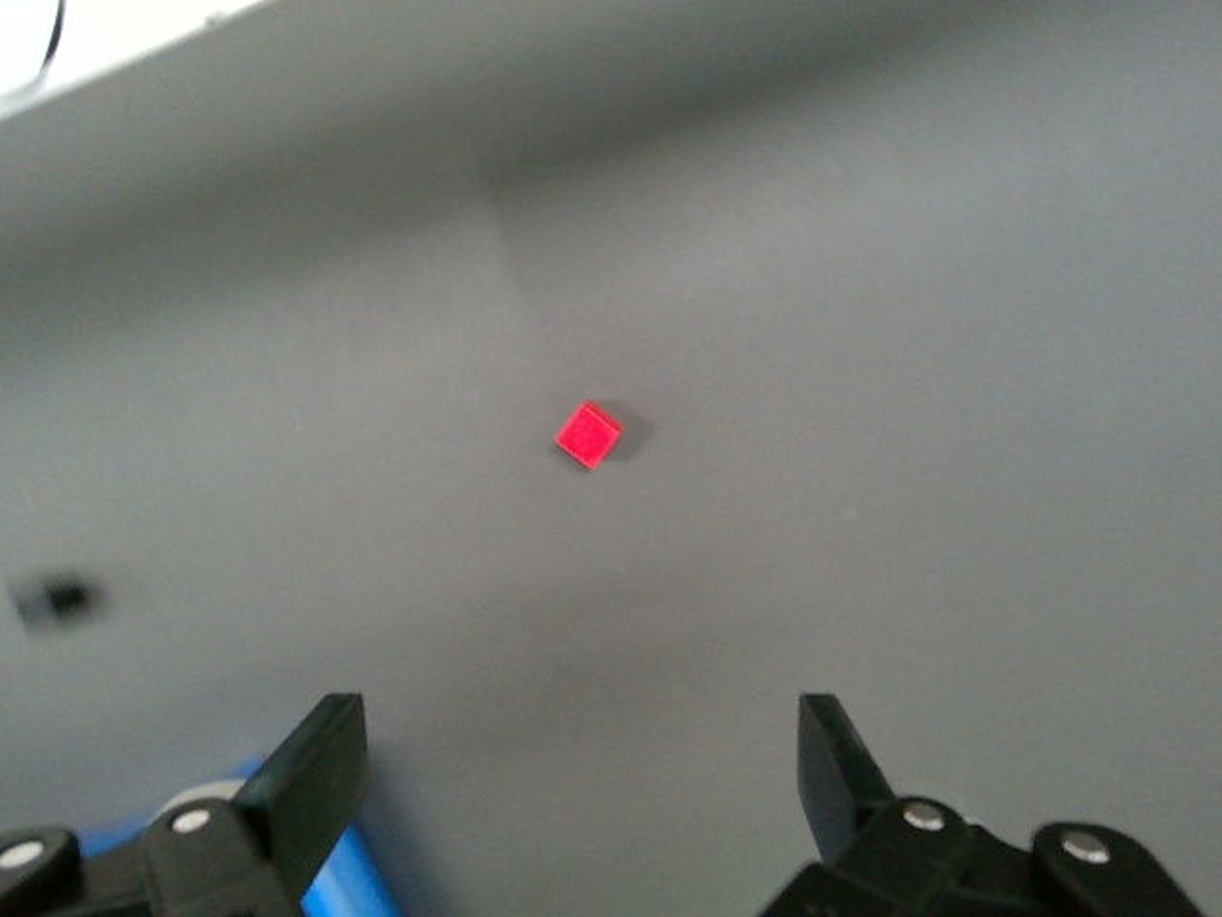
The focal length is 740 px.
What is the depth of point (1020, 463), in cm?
57.2
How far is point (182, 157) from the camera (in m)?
0.583
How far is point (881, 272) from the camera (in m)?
0.557
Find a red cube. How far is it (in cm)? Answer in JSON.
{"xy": [587, 438], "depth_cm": 58.4}
